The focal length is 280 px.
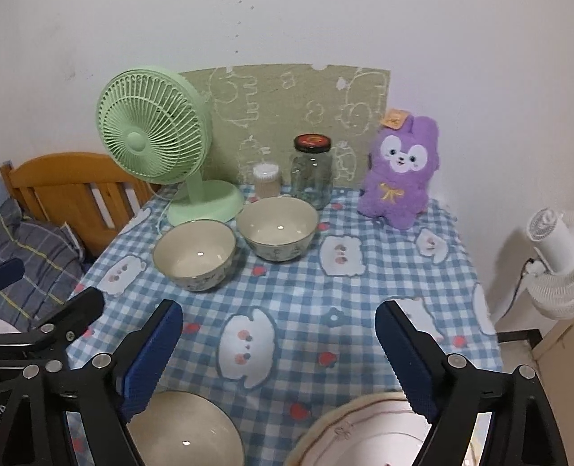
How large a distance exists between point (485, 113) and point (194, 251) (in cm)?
64.4

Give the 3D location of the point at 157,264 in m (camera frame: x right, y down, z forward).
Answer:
(-0.184, 0.045, 0.359)

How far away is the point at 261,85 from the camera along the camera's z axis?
50.0 cm

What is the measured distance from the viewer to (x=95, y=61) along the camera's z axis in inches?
18.47

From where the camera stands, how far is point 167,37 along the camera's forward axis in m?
0.44

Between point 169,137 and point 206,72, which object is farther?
point 206,72

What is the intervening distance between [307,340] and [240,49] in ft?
1.74

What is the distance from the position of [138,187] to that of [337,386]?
66.2 centimetres

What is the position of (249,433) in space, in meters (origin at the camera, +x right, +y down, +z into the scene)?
(-0.039, 0.220, 0.242)

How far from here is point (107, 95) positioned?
32.9cm

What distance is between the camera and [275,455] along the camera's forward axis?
0.729 ft

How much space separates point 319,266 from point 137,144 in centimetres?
34.8

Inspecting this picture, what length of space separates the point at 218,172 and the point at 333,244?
1.126 feet

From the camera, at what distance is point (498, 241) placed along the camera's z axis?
0.62m

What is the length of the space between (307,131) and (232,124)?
0.542 feet

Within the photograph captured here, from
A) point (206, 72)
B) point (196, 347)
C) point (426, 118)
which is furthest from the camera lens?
point (206, 72)

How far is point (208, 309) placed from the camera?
0.38 m

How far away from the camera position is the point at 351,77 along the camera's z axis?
46.2 centimetres

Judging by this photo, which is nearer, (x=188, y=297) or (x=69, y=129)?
(x=188, y=297)

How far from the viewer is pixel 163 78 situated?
12.31 inches

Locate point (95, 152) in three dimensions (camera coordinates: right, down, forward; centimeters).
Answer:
(-55.9, -23.5, 64.0)

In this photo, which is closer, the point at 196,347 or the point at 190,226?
the point at 196,347

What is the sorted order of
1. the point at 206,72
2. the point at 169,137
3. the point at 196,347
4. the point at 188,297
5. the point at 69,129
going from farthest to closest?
the point at 69,129, the point at 206,72, the point at 188,297, the point at 169,137, the point at 196,347
